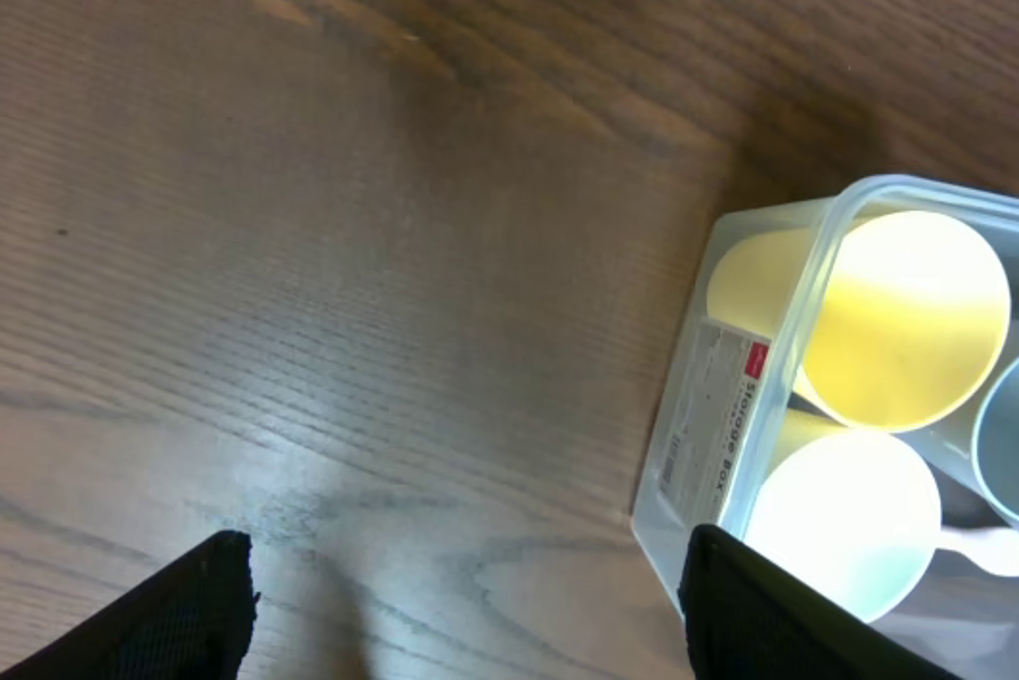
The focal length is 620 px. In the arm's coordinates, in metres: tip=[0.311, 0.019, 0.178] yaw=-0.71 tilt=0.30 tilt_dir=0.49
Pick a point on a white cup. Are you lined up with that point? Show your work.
White cup: at (843, 523)
Spot straight below the gripper: (406, 341)
Error right in the image ~ 0.154 m
Error up in the image ~ -0.051 m
Image right, in the arm's axes = (cos(yaw), sin(yaw)) = (cos(-0.71), sin(-0.71)) = (0.758, -0.652)
Image up, in the arm's axes = (-sin(yaw), cos(yaw)) = (0.652, 0.758)
Move = error right * image right + error up * image up = 0.154 * (0.758, -0.652) + (-0.051) * (0.652, 0.758) = (0.083, -0.139) m
Goal = tip + move = (0.311, 0.019) + (0.083, -0.139) = (0.394, -0.120) m
Length of the move = sqrt(0.083**2 + (-0.139)**2) = 0.162 m
Lined up (within 0.02 m)? 0.162 >= 0.02, so no
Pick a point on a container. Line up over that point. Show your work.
Container: at (738, 366)
Spot straight below the gripper: (406, 341)
Error right in the image ~ 0.119 m
Error up in the image ~ 0.002 m
Image right, in the arm's axes = (cos(yaw), sin(yaw)) = (cos(-0.71), sin(-0.71)) = (0.758, -0.652)
Image up, in the arm's axes = (-sin(yaw), cos(yaw)) = (0.652, 0.758)
Move = error right * image right + error up * image up = 0.119 * (0.758, -0.652) + 0.002 * (0.652, 0.758) = (0.092, -0.076) m
Goal = tip + move = (0.311, 0.019) + (0.092, -0.076) = (0.403, -0.057) m
Length of the move = sqrt(0.092**2 + (-0.076)**2) = 0.119 m
Already lined up (within 0.02 m)? 0.119 >= 0.02, so no
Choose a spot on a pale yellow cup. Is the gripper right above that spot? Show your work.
Pale yellow cup: at (916, 309)
Spot straight below the gripper: (406, 341)
Error right in the image ~ 0.187 m
Error up in the image ~ 0.023 m
Image right, in the arm's axes = (cos(yaw), sin(yaw)) = (cos(-0.71), sin(-0.71)) = (0.758, -0.652)
Image up, in the arm's axes = (-sin(yaw), cos(yaw)) = (0.652, 0.758)
Move = error right * image right + error up * image up = 0.187 * (0.758, -0.652) + 0.023 * (0.652, 0.758) = (0.157, -0.104) m
Goal = tip + move = (0.311, 0.019) + (0.157, -0.104) = (0.468, -0.085) m
Length of the move = sqrt(0.157**2 + (-0.104)**2) = 0.188 m
Lined up (within 0.02 m)? 0.188 >= 0.02, so no
